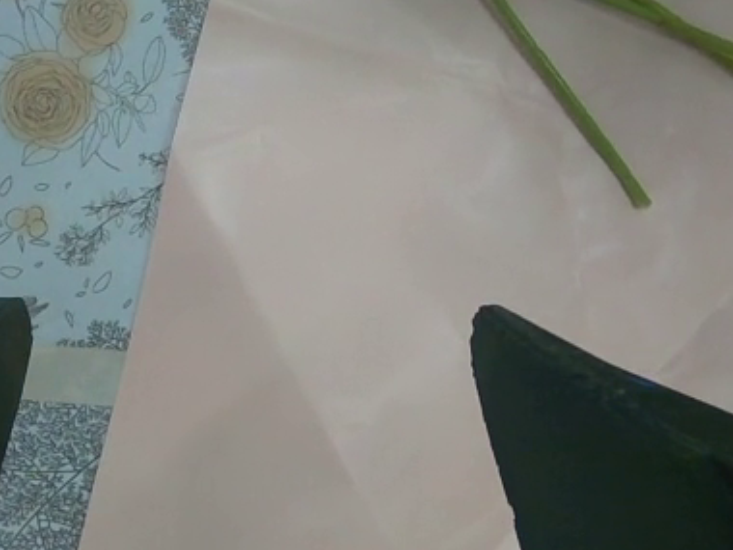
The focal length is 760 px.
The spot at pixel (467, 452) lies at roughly thirty-six centimetres from the camera.
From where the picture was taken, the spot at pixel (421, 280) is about thirty-five centimetres away.
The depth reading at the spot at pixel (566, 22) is thirty-five centimetres.
